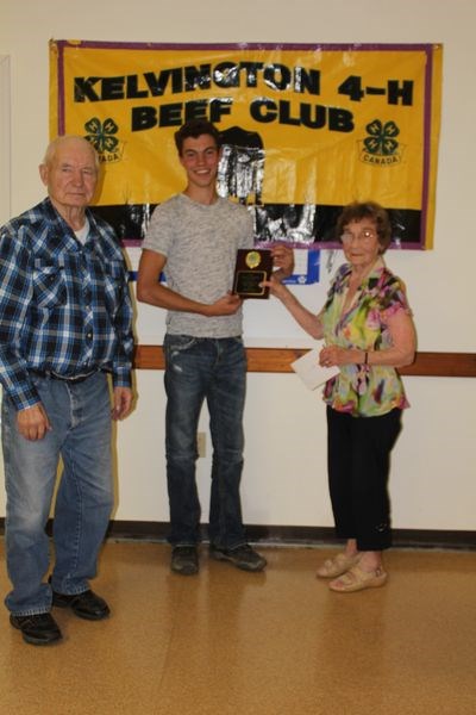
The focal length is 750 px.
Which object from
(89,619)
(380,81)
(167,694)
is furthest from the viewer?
(380,81)

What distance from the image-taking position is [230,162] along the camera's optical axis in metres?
3.26

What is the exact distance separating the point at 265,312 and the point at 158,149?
850mm

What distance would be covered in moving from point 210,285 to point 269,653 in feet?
4.41

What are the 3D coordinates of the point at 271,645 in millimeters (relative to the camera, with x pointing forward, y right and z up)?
(2473, 111, -943)

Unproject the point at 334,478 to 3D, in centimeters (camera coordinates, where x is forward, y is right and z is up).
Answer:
(291, 38, -47)

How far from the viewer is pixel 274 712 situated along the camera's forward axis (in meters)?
2.09

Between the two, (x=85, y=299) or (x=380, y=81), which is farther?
(x=380, y=81)

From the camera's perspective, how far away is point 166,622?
2.61 m

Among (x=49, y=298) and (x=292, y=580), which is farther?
(x=292, y=580)

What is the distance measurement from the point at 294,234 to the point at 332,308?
55 cm

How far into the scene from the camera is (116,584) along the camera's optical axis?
2943 millimetres

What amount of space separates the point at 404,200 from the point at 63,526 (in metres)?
1.94

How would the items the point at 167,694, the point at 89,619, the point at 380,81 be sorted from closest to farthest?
the point at 167,694 → the point at 89,619 → the point at 380,81

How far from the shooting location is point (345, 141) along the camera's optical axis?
3.23 m

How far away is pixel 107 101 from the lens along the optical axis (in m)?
3.25

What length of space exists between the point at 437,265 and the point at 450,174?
0.39 meters

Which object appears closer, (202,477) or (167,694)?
(167,694)

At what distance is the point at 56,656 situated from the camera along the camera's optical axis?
7.77 feet

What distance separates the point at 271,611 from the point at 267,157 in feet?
6.09

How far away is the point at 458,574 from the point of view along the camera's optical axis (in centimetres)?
313

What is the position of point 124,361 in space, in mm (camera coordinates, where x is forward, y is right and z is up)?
(2580, -389, -14)

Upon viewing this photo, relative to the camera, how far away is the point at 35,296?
2.29 metres
